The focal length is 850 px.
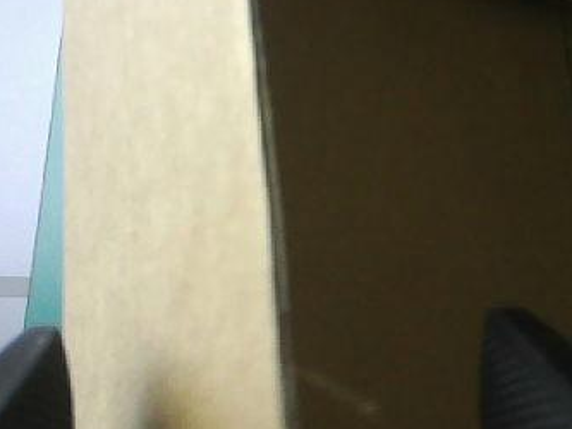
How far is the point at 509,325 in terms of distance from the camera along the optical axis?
11.1cm

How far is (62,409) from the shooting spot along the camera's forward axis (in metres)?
0.114

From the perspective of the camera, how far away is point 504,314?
116 mm

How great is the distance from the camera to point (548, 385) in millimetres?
98

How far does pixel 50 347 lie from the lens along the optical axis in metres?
0.109
